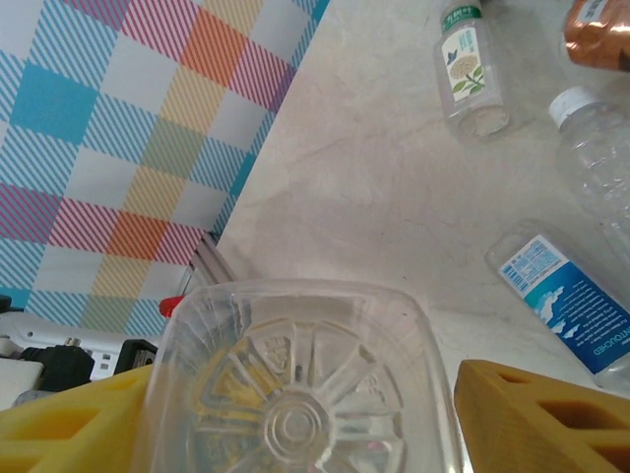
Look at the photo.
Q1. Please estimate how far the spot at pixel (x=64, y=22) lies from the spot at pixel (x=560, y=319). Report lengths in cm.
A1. 63.6 cm.

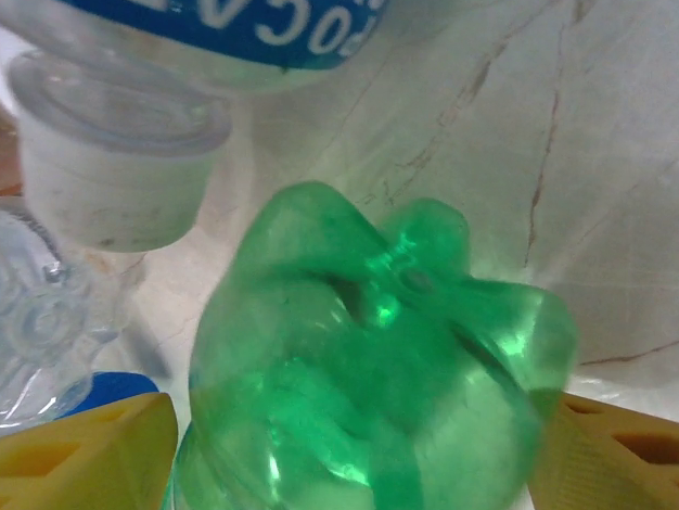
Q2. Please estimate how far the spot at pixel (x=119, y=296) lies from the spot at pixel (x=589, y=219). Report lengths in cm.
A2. 14.4 cm.

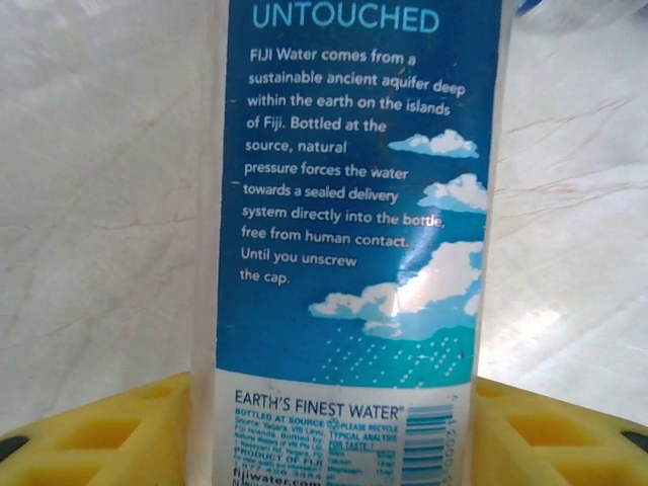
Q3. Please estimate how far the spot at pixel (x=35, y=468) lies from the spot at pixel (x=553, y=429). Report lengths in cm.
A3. 8.4 cm.

